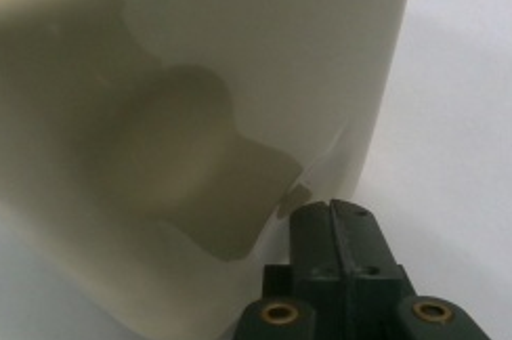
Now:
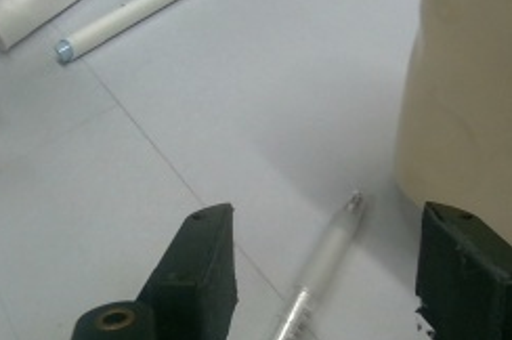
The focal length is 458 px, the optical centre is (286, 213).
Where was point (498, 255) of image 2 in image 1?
on the gripper
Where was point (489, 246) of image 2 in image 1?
on the gripper
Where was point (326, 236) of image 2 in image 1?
out of view
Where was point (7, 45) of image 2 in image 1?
out of view
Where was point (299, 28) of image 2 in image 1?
out of view
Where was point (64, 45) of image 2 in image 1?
out of view
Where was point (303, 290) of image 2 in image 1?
out of view
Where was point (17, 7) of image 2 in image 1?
out of view
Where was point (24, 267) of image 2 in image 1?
out of view
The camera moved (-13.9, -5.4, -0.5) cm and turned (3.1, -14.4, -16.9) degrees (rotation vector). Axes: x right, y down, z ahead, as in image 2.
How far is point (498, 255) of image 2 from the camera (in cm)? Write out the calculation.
In image 1: it moves with the camera, so can't triangulate
Estimated depth ≈ 7.7 cm
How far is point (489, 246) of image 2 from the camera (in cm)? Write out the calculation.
In image 1: it moves with the camera, so can't triangulate
Estimated depth ≈ 8.0 cm
